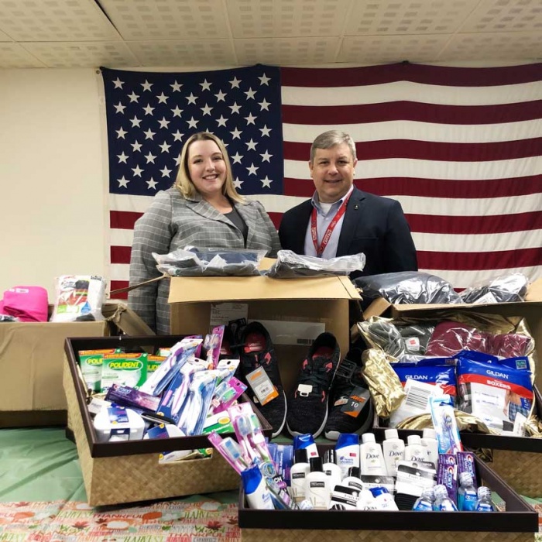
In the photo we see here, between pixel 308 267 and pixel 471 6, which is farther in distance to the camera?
pixel 471 6

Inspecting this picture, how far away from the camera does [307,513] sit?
0.69 m

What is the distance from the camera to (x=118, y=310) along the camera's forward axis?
1.53m

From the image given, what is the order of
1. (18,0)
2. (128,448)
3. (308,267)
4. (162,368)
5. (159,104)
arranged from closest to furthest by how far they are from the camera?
(128,448)
(162,368)
(308,267)
(18,0)
(159,104)

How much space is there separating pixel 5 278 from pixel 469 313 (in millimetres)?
3060

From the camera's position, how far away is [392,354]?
4.19ft

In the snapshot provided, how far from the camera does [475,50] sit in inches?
119

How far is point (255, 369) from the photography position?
49.7 inches

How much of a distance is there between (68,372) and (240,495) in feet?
2.26

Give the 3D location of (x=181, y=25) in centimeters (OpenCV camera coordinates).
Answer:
(-51, -141, 266)

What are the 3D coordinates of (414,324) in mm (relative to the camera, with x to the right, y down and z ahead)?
(422, 158, 1363)

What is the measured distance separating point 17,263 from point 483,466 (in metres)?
3.24

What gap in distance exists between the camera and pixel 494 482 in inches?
31.1

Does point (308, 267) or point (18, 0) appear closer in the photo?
point (308, 267)

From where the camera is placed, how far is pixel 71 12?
99.9 inches

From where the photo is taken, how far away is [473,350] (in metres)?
1.23

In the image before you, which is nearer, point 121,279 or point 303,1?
point 303,1

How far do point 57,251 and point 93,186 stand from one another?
0.52 meters

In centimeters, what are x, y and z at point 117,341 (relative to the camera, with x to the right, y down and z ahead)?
(-44, 20, 132)

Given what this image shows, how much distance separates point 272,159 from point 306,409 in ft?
7.30

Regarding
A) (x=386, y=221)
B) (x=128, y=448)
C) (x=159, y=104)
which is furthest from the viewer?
(x=159, y=104)

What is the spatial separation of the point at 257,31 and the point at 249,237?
5.16ft

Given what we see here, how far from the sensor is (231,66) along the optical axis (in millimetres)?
3133
